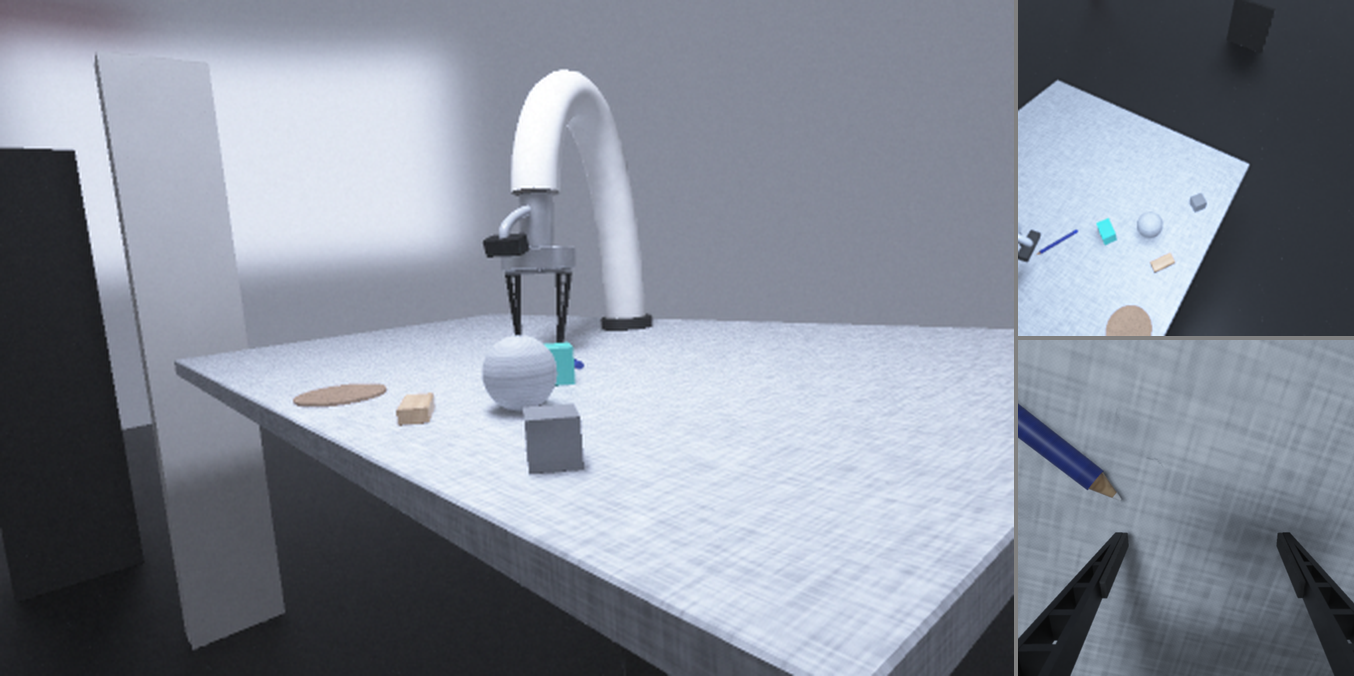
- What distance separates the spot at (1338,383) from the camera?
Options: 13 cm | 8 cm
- 13 cm
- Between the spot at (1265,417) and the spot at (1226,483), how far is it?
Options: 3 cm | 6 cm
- 3 cm
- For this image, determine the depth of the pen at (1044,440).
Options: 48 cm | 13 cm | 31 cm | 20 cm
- 13 cm
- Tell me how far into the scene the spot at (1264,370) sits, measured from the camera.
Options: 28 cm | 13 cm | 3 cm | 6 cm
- 13 cm
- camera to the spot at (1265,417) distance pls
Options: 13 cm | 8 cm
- 13 cm
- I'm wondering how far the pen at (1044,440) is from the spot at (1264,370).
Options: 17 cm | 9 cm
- 9 cm
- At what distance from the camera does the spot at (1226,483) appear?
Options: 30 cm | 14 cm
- 14 cm
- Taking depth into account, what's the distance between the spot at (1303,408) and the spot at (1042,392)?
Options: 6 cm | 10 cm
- 10 cm
